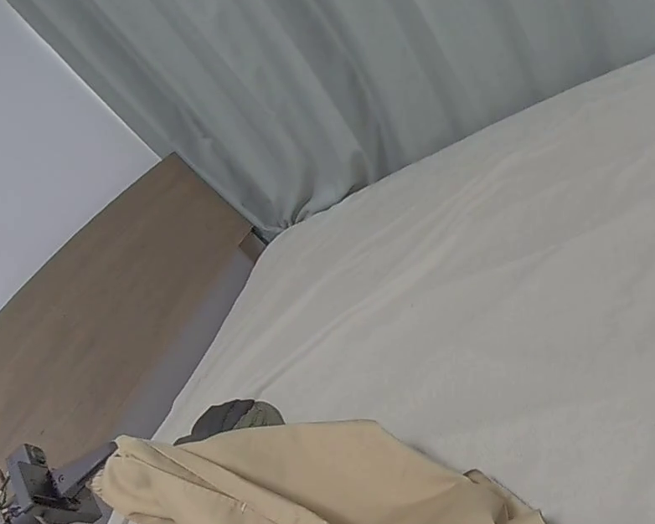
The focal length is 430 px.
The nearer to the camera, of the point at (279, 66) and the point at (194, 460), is the point at (194, 460).
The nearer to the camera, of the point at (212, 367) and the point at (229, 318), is the point at (212, 367).
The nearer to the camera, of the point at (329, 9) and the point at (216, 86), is the point at (329, 9).
